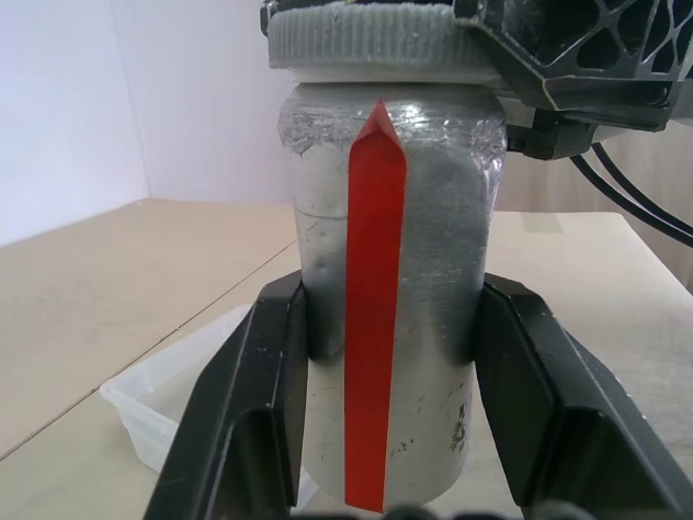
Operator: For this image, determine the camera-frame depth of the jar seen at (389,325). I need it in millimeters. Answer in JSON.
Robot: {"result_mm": 79}
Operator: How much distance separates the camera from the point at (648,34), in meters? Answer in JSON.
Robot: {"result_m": 0.067}
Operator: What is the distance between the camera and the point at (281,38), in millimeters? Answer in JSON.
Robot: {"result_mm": 70}
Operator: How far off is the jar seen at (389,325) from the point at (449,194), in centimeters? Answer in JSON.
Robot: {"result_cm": 2.6}
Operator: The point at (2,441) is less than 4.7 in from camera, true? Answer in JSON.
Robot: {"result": false}
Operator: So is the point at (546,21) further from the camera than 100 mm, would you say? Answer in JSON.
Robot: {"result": false}
